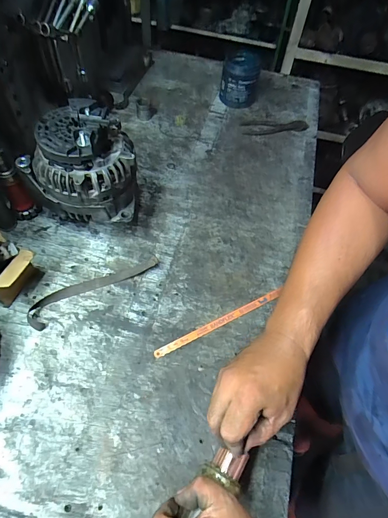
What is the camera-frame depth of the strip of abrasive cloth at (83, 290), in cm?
53.5
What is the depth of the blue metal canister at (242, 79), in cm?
83.3
